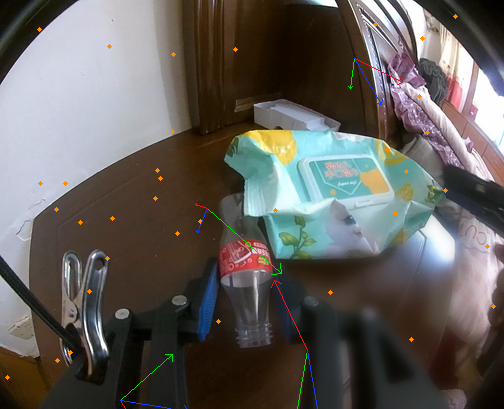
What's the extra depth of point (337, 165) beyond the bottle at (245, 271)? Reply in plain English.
About 66 mm further away.
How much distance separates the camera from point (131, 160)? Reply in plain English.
213 mm, roughly.
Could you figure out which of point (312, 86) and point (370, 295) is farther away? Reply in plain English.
Point (312, 86) is more distant.
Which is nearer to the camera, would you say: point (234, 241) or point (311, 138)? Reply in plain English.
Looks like point (234, 241).
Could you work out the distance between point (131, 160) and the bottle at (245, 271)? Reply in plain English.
My estimate is 212 mm.
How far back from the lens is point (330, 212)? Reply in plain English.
The depth is 116 mm.
